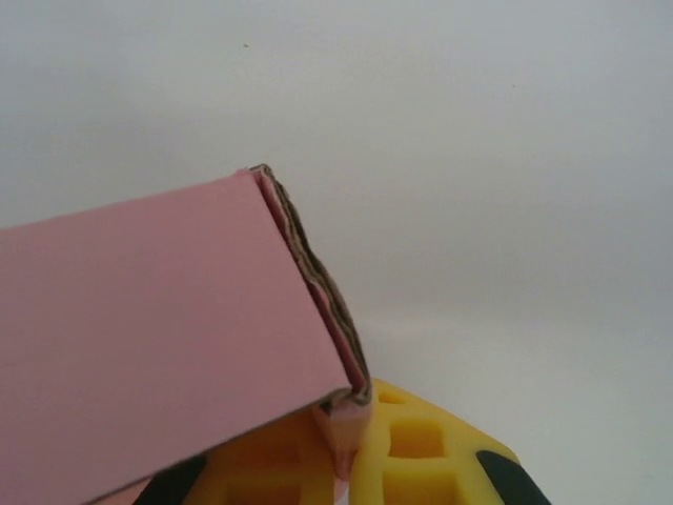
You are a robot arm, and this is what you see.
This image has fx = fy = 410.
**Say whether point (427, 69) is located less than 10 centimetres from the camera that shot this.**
Nope.

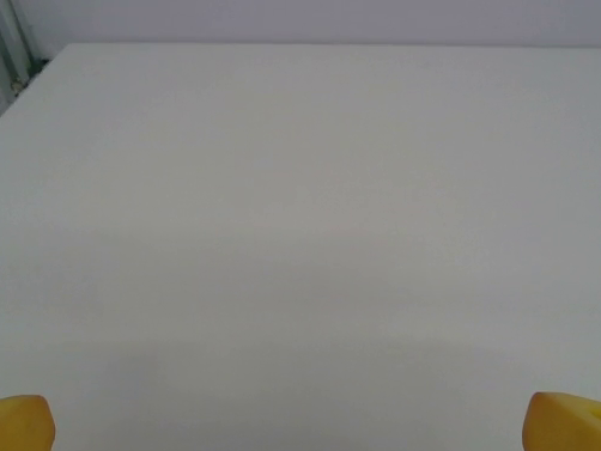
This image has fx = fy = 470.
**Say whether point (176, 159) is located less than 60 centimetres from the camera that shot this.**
Yep.

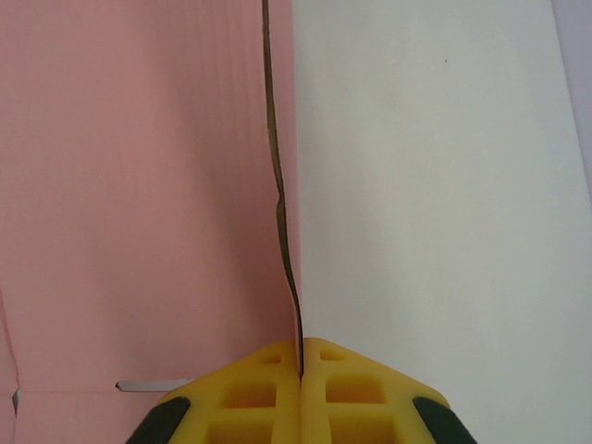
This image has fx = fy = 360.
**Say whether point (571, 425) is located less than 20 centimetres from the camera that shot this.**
Nope.

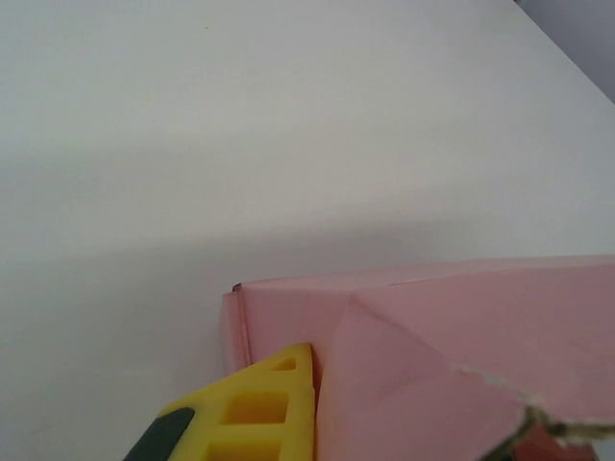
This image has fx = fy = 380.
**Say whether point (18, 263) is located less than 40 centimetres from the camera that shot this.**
Yep.

